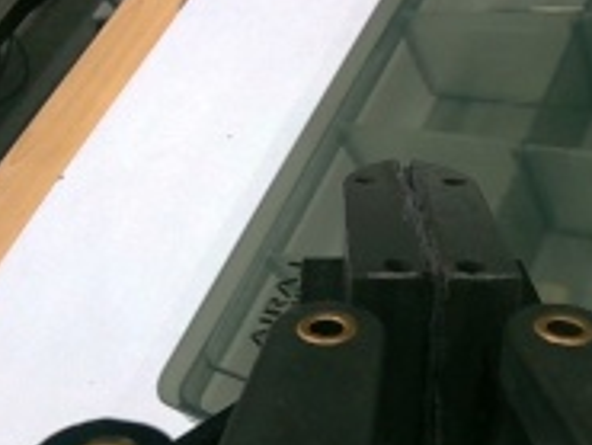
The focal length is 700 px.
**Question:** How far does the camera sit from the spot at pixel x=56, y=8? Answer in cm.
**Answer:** 214.2 centimeters.

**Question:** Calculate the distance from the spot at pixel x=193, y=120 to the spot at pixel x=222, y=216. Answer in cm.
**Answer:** 6.8 centimeters.

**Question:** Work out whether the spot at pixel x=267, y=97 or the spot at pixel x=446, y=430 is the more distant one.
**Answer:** The spot at pixel x=267, y=97.

